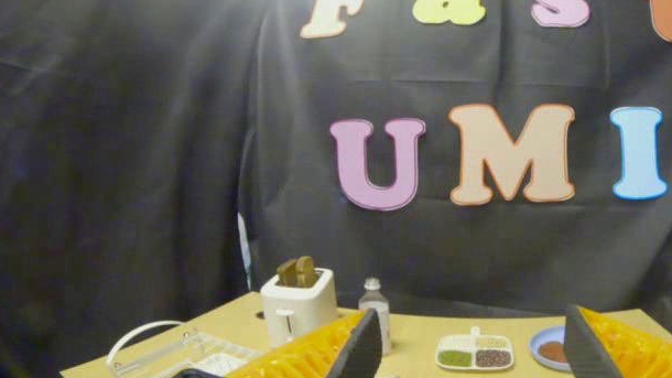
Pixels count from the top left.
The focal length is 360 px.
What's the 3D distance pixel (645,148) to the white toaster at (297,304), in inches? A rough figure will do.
40in
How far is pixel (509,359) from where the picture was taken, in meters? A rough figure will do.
0.59m
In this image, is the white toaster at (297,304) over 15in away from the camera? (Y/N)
Y
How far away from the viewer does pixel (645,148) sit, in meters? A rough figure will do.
0.73m
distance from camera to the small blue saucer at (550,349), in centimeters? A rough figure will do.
58cm
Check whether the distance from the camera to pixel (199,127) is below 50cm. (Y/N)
N
